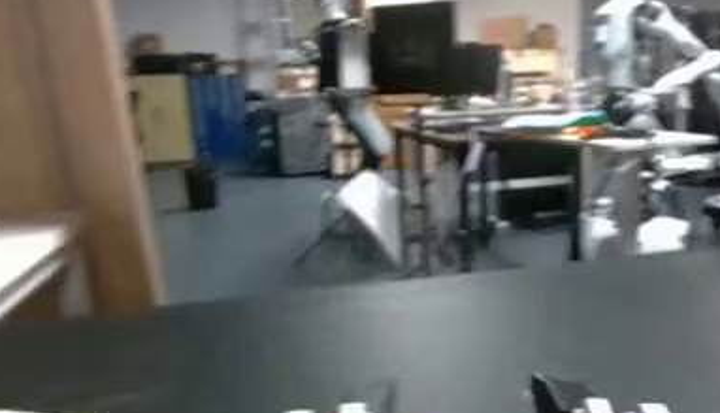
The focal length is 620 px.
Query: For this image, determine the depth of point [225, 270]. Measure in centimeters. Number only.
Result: 347.5
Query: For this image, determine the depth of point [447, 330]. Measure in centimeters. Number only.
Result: 51.3
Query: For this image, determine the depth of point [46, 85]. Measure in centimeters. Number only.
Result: 136.3
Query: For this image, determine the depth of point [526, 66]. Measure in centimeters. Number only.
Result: 710.9
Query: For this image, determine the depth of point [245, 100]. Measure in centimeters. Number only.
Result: 772.5
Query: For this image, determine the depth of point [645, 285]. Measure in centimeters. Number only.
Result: 57.8
